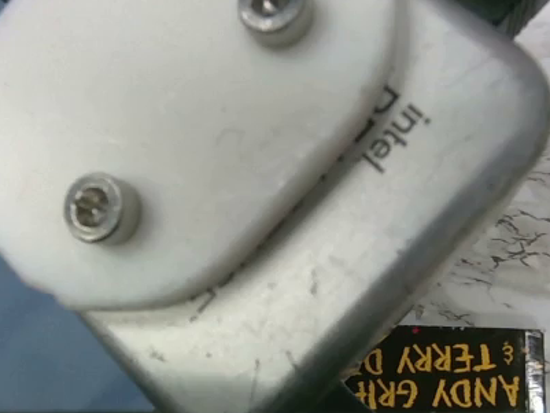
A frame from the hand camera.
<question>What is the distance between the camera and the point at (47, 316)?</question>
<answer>27.6 centimetres</answer>
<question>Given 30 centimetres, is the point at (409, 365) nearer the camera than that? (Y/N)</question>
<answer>Y</answer>
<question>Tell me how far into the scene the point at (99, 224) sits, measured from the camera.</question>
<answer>6.4 centimetres</answer>
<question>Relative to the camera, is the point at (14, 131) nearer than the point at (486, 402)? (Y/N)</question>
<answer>Y</answer>
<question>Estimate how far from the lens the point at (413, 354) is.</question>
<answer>22.6 centimetres</answer>
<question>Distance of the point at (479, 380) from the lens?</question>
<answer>21.3 centimetres</answer>
